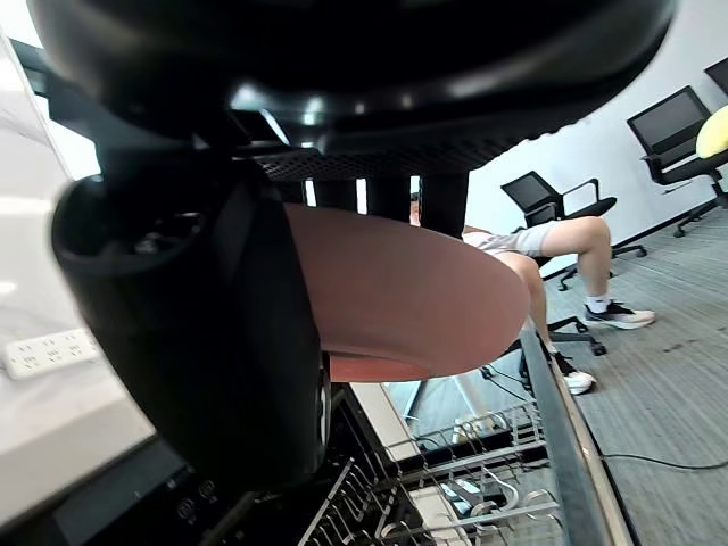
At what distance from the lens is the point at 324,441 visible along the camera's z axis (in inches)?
3.51

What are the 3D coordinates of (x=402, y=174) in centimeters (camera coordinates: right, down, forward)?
(0.7, -2.3, 7.8)

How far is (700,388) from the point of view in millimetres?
1051

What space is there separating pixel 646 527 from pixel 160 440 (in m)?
0.992

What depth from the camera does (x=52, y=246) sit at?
0.045 metres

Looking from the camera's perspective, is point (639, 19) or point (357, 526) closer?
point (639, 19)

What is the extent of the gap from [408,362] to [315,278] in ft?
0.127

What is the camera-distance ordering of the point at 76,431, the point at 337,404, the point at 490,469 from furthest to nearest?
the point at 337,404, the point at 490,469, the point at 76,431

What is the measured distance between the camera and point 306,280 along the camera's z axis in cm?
8.1

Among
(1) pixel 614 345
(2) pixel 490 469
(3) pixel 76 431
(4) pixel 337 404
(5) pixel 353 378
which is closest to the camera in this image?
(5) pixel 353 378

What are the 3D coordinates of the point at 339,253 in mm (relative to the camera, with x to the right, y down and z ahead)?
(-8, -6, 86)

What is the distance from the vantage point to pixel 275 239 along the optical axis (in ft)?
0.217

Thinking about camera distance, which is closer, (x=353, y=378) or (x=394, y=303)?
(x=394, y=303)

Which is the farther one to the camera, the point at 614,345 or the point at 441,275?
the point at 614,345

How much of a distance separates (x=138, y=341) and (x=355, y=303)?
4.9 cm

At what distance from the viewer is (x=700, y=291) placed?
5.337 feet

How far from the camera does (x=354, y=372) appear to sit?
12.3 cm

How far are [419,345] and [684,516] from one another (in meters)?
1.038

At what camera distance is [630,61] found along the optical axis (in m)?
0.047

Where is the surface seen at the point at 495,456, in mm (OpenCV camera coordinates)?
(172, 249, 474)

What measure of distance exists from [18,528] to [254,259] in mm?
315

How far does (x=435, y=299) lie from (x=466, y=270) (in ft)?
0.040

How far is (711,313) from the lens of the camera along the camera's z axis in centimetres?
140.4
